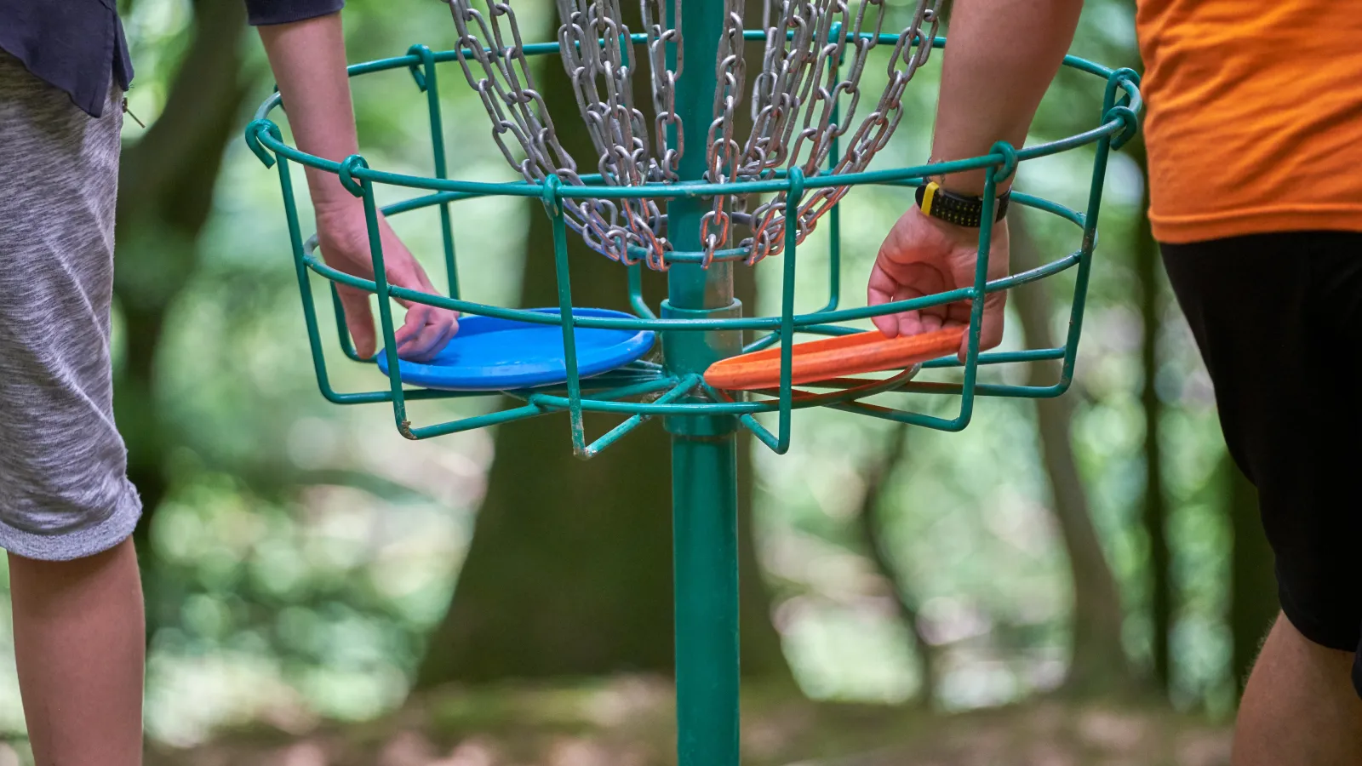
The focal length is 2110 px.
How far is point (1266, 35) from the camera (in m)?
1.47
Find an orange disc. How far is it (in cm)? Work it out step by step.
Location: (832, 357)
Endpoints: (705, 376), (964, 335)
Size in the image = √((964 − 705)² + (376 − 335)²) = 262 px
Physical size ≈ 19.3 cm
Depth = focal length × physical size / size in the image = 2110 × 19.3 / 262 = 155.4 cm
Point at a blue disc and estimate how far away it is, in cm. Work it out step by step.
Location: (522, 355)
Endpoints: (383, 371), (653, 338)
Size in the image = √((653 − 383)² + (371 − 338)²) = 272 px
Physical size ≈ 22.3 cm
Depth = focal length × physical size / size in the image = 2110 × 22.3 / 272 = 173.0 cm
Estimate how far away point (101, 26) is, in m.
1.75
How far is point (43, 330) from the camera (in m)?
1.80
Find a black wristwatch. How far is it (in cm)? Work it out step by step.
Location: (957, 205)
Endpoints: (918, 199), (1007, 213)
Size in the image = √((1007 − 918)² + (213 − 199)²) = 90 px
Physical size ≈ 7.0 cm
Depth = focal length × physical size / size in the image = 2110 × 7.0 / 90 = 164.1 cm
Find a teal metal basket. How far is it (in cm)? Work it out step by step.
Location: (681, 323)
Endpoints: (300, 276), (1083, 276)
Size in the image = 1083 − 300 = 783 px
Physical size ≈ 59.2 cm
Depth = focal length × physical size / size in the image = 2110 × 59.2 / 783 = 159.5 cm
